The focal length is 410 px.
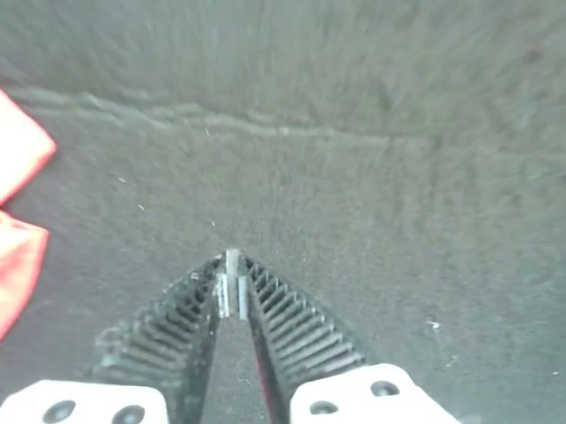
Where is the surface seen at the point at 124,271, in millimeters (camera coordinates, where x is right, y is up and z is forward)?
(-86, -33, 222)

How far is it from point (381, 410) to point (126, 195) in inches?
7.09

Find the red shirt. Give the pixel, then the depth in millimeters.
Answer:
(15, 155), 208 millimeters

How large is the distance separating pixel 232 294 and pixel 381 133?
0.408ft

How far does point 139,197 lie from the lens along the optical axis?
216 mm

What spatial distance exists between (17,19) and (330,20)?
0.154 meters

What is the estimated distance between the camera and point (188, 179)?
21.4 centimetres

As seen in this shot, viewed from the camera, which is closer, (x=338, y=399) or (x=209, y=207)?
(x=338, y=399)

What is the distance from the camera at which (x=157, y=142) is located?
8.32 inches

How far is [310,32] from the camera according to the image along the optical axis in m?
0.199

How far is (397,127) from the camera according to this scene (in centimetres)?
20.8

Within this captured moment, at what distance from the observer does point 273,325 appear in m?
0.099

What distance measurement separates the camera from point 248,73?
204 millimetres

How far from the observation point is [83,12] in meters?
0.199

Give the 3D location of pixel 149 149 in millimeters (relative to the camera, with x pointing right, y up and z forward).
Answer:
(-69, 33, 212)

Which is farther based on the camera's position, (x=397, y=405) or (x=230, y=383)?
(x=230, y=383)

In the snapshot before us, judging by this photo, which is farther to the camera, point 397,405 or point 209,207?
point 209,207

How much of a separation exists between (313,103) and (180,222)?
9.4 cm
